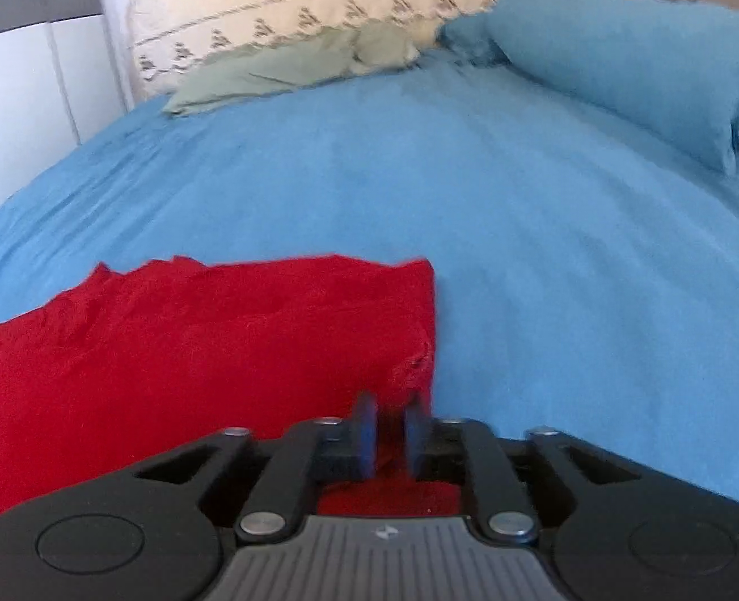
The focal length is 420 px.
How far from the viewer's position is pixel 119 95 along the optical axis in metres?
1.388

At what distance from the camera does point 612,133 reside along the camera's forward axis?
41.4 centimetres

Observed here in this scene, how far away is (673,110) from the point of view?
1.074 ft

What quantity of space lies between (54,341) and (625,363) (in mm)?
354

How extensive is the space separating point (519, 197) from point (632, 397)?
206mm

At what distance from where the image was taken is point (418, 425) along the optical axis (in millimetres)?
104

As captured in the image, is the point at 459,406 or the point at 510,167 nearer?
the point at 459,406

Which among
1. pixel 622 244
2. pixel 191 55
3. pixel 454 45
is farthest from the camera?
pixel 191 55

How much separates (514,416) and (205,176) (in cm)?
46.7

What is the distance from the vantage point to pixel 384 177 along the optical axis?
0.393 m

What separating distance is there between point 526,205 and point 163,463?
0.312 m

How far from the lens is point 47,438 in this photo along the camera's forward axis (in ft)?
0.536

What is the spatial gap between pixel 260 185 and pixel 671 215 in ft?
1.298

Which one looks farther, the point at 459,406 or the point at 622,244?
the point at 622,244

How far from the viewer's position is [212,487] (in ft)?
0.214

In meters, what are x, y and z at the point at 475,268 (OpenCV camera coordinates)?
(0.067, -0.020, 0.261)

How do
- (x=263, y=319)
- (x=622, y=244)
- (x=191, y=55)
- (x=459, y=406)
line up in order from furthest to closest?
(x=191, y=55) > (x=622, y=244) > (x=263, y=319) > (x=459, y=406)

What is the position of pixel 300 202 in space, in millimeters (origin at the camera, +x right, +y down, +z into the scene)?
(-63, -90, 376)

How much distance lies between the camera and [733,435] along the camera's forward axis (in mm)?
132

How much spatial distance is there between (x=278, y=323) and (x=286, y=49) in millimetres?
995

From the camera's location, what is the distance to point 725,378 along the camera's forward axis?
0.155m

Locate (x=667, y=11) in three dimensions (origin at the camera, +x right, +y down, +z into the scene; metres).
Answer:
(0.330, -0.331, 0.298)

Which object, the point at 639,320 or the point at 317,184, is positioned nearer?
the point at 639,320
